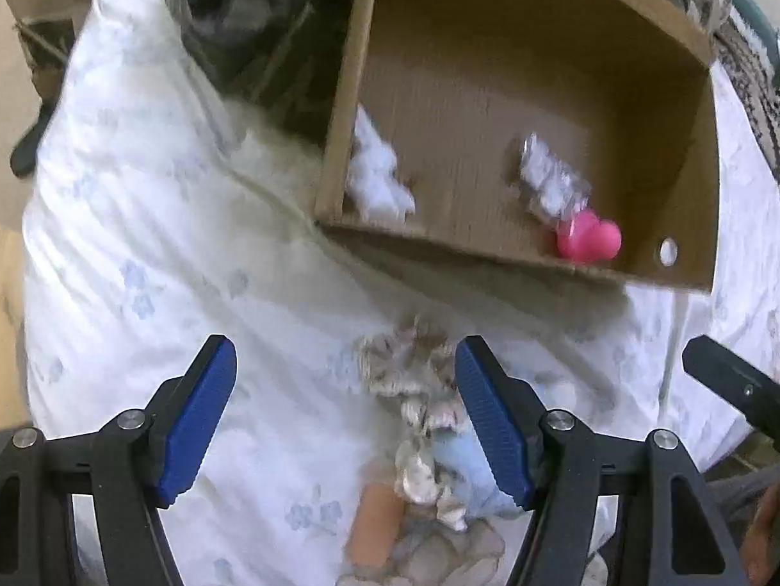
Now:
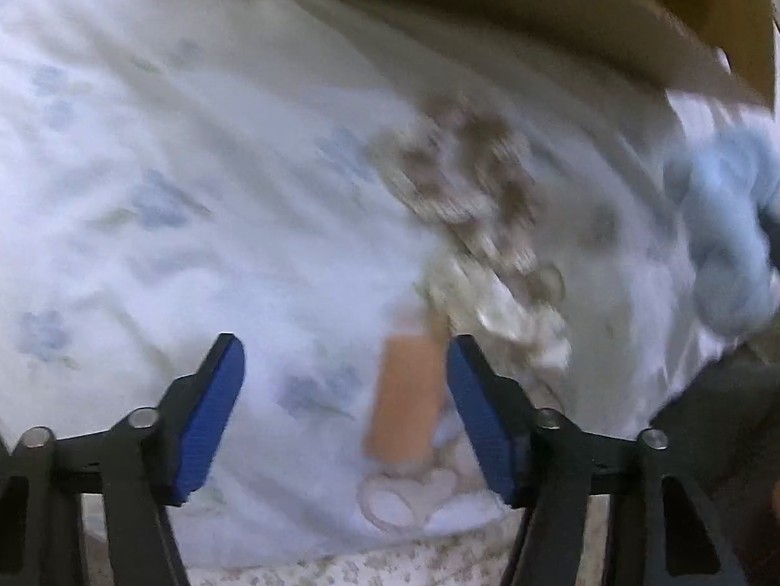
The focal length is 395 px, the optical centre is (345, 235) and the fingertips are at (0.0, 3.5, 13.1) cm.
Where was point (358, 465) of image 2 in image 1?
[337, 567]
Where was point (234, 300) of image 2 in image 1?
[263, 454]
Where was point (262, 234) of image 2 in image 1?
[286, 414]
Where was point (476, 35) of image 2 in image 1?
[448, 274]
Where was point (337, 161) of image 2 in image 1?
[341, 372]
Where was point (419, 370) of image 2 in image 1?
[384, 506]
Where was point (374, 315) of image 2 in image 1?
[356, 470]
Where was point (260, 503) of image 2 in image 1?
out of view
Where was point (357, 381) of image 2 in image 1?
[340, 511]
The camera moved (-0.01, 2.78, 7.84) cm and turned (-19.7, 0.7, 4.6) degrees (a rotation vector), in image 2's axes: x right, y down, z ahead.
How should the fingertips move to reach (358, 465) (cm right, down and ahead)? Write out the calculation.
In image 1: (337, 567)
Lens distortion: too large to triangulate
Estimated depth ≈ 14.6 cm
Right of the camera ≈ 0.6 cm
Down from the camera ≈ 9.7 cm
Offset = (right, down, depth) − fingertips = (0.6, 9.7, 14.6) − (0.0, 3.5, 13.1) = (0.6, 6.2, 1.5) cm
If I closed now, would that point be between the fingertips? no
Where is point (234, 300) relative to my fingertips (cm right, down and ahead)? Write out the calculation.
In image 1: (263, 454)
Lens distortion: too large to triangulate
Estimated depth ≈ 13.9 cm
Right of the camera = (x − centre x) × depth / focal length = (234 − 345) × 13.9 / 395 = -3.9 cm
Down from the camera = (y − centre y) × depth / focal length = (300 − 235) × 13.9 / 395 = 2.3 cm
Offset = (right, down, depth) − fingertips = (-3.9, 2.3, 13.9) − (0.0, 3.5, 13.1) = (-3.9, -1.2, 0.8) cm
If I closed now, would that point be between the fingertips? maybe
